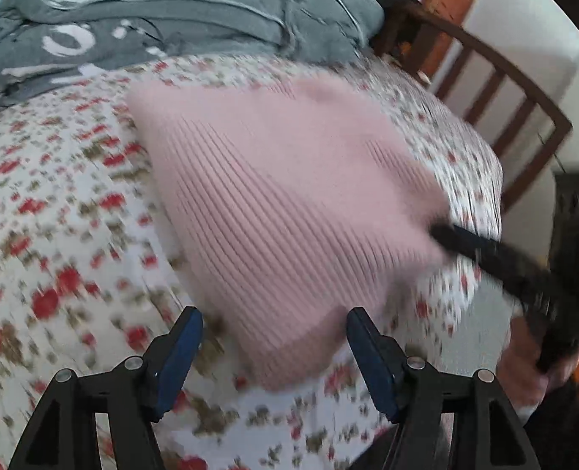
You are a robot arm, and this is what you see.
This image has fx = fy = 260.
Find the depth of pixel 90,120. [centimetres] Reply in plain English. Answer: 21.9 cm or so.
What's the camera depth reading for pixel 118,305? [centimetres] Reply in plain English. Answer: Maybe 11.8 cm.
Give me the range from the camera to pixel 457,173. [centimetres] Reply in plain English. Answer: 36.4 cm.
